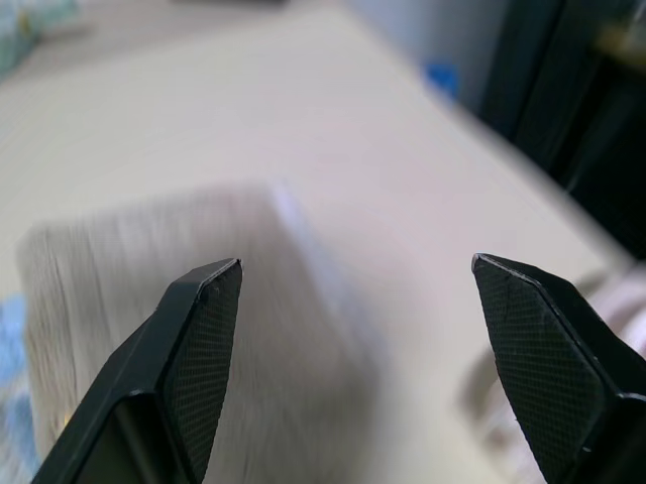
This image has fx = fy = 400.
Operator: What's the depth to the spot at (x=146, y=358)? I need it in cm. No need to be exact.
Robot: Roughly 6 centimetres.
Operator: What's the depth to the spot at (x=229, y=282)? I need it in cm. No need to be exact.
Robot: Roughly 9 centimetres.
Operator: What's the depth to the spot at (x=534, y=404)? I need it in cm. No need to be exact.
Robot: Roughly 7 centimetres.
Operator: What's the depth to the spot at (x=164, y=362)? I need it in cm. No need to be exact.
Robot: Roughly 6 centimetres.
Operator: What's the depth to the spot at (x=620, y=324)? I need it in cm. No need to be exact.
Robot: Roughly 15 centimetres.
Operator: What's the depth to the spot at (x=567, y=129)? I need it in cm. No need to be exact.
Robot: Roughly 87 centimetres.
